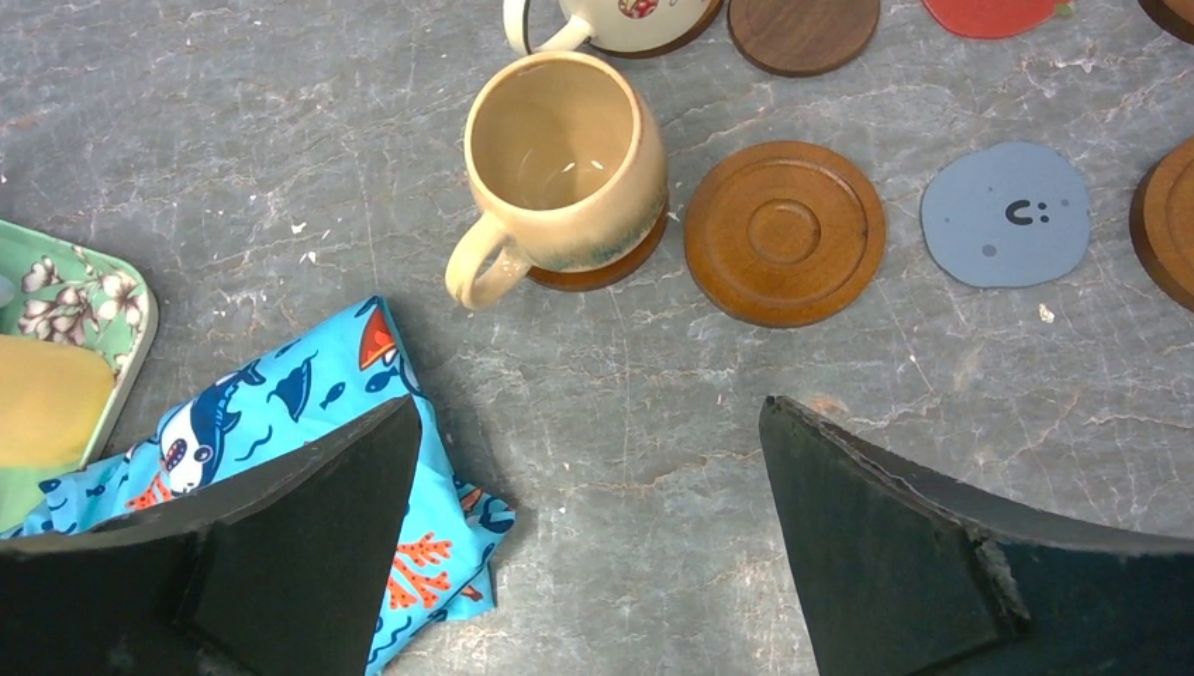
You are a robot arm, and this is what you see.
[request] Would a gripper nudging the ringed brown coaster near column 784, row 233 straight to the image's vertical midline push it right or left?
[reply] Left.
[request] If this picture were projected onto a translucent screen, which side would the ringed brown coaster near column 784, row 233 be on for someone watching from behind it: right or left?
[reply] Left.
